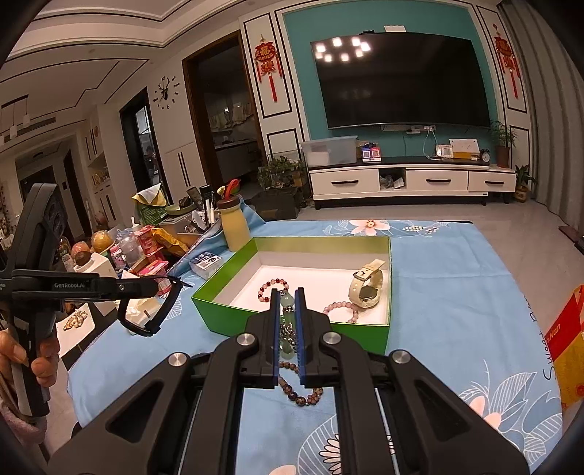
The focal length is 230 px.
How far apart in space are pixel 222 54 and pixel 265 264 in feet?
10.225

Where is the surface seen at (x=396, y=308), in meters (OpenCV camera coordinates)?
(0.164, 0.108, 0.304)

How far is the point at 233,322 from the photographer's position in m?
0.290

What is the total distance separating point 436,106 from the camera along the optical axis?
1.441 m

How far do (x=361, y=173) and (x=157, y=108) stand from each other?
113.59 inches

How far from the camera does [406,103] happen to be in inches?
60.93

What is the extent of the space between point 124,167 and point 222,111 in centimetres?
214.9

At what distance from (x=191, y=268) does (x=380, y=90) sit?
80.48 inches

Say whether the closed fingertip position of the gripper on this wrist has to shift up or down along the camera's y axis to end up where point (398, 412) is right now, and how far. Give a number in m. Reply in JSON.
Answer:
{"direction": "down", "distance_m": 0.016}

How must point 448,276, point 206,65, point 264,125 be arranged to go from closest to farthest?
point 448,276
point 264,125
point 206,65

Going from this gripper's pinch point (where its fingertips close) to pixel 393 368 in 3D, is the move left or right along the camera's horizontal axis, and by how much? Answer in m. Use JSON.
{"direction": "right", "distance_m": 0.034}

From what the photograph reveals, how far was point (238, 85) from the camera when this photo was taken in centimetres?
340.9

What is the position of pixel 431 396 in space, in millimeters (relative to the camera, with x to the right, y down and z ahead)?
(46, 51, 47)

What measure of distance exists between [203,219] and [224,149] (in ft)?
9.530

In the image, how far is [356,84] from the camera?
162.3cm

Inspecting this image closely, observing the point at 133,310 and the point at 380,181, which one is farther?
the point at 380,181

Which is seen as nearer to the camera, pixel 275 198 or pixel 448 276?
pixel 448 276

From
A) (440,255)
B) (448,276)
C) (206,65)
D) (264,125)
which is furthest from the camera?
(206,65)

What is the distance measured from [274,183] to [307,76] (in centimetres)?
113.2

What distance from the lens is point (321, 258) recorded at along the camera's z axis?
42.9 centimetres

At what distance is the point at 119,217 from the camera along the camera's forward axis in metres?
3.117

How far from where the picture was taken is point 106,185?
2904 millimetres

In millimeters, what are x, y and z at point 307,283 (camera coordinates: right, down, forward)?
(34, 84, 408)

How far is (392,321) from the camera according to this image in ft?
0.932

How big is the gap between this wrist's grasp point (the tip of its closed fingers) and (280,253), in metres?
0.332

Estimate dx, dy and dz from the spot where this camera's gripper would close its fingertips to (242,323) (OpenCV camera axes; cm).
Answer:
(-6.2, 7.7, 15.2)
